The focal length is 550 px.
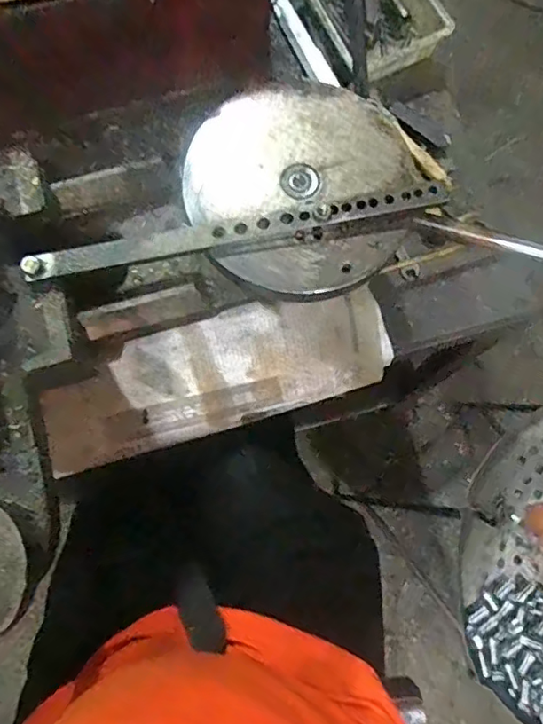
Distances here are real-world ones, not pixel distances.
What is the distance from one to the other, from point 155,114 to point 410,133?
29.1cm

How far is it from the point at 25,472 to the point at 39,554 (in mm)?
60

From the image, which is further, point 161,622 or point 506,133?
point 506,133

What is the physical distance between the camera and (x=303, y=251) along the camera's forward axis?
0.44 metres

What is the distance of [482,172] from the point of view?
4.844 feet

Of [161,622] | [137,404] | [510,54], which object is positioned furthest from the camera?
[510,54]

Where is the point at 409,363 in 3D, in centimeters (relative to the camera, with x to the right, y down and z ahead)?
(27.0, 0.2, 106.5)

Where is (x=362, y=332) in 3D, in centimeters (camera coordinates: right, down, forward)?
(8.8, -2.9, 53.0)

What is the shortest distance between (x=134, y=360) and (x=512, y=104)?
60.03 inches

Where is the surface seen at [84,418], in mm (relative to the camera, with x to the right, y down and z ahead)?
(-182, 55, 540)

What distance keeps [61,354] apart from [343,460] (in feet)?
3.02

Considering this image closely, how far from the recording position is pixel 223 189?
45.4cm

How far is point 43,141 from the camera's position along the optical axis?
0.61 m

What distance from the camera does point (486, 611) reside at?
1.919 ft

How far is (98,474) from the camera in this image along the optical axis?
0.62 m

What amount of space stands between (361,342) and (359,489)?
0.77 m

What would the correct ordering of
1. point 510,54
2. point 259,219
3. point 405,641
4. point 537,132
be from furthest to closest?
point 510,54
point 537,132
point 405,641
point 259,219

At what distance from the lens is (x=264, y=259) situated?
43.4cm

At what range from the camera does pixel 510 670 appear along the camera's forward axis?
0.56 meters

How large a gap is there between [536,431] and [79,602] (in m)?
0.54

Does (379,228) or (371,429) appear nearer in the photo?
(379,228)

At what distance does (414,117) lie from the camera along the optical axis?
61.3 centimetres

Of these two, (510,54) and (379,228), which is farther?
(510,54)
